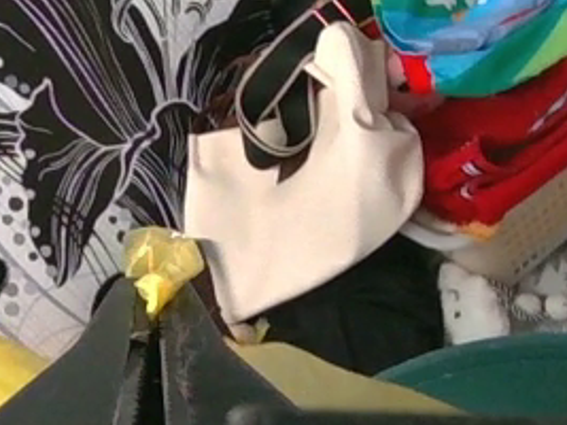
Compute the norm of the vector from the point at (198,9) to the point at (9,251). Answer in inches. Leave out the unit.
12.9

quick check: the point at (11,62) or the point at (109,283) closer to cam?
point at (11,62)

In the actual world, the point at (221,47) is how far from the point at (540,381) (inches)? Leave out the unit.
25.1

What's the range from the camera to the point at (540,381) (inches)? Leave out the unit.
14.1

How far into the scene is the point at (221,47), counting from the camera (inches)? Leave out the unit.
36.1

